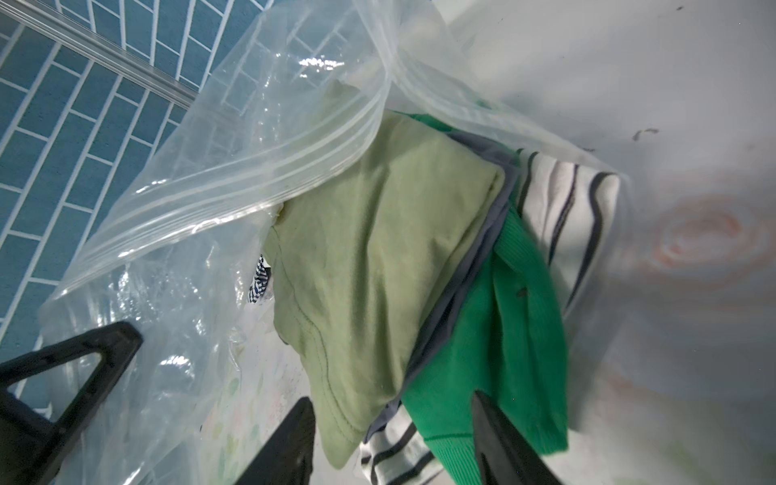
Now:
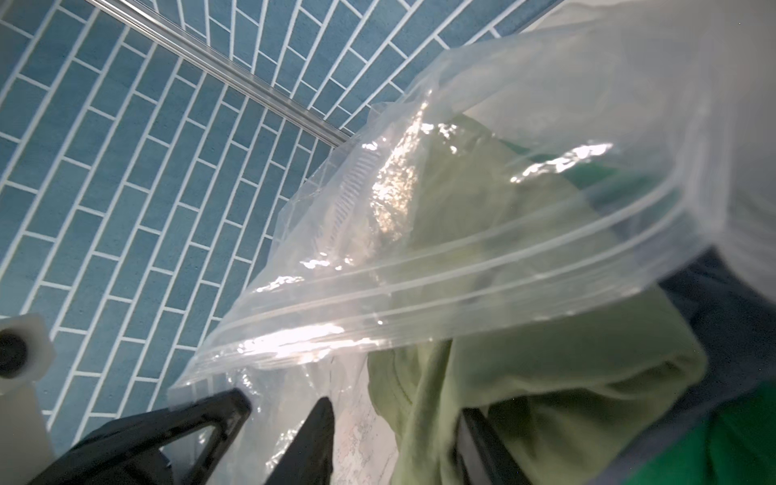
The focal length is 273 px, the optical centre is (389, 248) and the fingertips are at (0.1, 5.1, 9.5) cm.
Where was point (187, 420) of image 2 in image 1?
[64, 348]
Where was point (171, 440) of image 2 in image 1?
[46, 368]
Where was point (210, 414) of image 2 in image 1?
[93, 342]
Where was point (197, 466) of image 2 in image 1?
[81, 393]
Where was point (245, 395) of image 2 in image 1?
[134, 327]
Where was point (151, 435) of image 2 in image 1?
[20, 362]
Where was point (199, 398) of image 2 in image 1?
[80, 329]
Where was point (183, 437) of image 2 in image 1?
[61, 364]
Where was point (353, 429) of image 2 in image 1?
[279, 399]
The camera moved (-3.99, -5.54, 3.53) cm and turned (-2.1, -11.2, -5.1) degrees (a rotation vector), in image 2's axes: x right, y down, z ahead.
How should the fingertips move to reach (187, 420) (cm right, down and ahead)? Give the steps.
Same point in image 1: (64, 348)
Lens distortion: small
With the camera's turn undone = (64, 348) rotated by (2.1, 11.2, 5.1) degrees = (167, 299)
Shift in y = 299 - 420 = -121 px
Pixels from centre = 299 - 248 = 51 px
Depth = (focal length · move down - pixels from centre · move ahead) / shift = (273 · (-5.54) - 51 · 3.53) / (-121) = (-1512.42 - 180.03) / (-121) = -1692.45 / (-121) = 14.0 cm
Right of the camera ≈ -10.4 cm
Down from the camera ≈ 8.3 cm
Offset = (right, down, depth) - fingertips = (-10.4, 8.3, 14.0) - (0.1, 5.1, 9.5) = (-10.5, 3.2, 4.5) cm
Between the fingers? no
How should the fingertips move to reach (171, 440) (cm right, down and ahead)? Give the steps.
Same point in image 1: (46, 368)
Lens distortion: small
With the camera's turn undone = (46, 368) rotated by (2.1, 11.2, 5.1) degrees = (154, 313)
Shift in y = 313 - 440 = -127 px
Pixels from centre = 313 - 248 = 65 px
Depth = (focal length · move down - pixels from centre · move ahead) / shift = (273 · (-5.54) - 65 · 3.53) / (-127) = (-1512.42 - 229.45) / (-127) = -1741.87 / (-127) = 13.7 cm
Right of the camera ≈ -11.0 cm
Down from the camera ≈ 9.0 cm
Offset = (right, down, depth) - fingertips = (-11.0, 9.0, 13.7) - (0.1, 5.1, 9.5) = (-11.1, 3.9, 4.2) cm
Between the fingers? no
